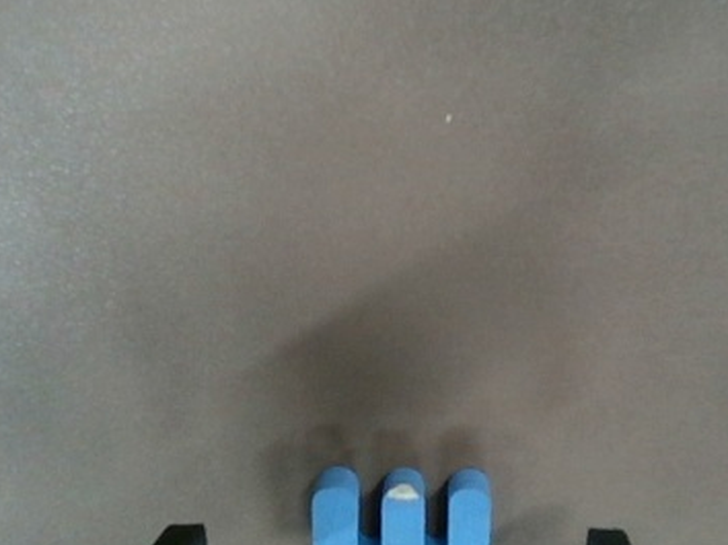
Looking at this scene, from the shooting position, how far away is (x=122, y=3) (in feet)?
0.475

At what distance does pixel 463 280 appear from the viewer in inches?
6.07

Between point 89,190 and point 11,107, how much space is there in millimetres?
20

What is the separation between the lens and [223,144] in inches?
5.92

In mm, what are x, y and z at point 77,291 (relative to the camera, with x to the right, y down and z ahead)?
(-55, 4, 160)

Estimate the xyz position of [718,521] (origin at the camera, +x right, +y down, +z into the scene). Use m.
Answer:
(0.077, 0.054, 0.165)

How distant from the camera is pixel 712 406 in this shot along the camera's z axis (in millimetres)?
158

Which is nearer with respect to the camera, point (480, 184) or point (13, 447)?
point (480, 184)

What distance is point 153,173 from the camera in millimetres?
153

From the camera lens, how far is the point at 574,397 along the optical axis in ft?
0.522

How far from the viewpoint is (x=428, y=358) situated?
0.159 m

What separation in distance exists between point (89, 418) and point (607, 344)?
10.6cm

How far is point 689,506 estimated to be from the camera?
164mm

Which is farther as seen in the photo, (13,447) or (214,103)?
(13,447)

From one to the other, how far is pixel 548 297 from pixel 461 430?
1.32 inches

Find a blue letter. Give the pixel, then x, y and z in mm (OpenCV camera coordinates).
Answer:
[402, 529], at (8, 52, 161)

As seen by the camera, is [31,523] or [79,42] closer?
[79,42]

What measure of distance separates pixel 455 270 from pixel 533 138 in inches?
1.14
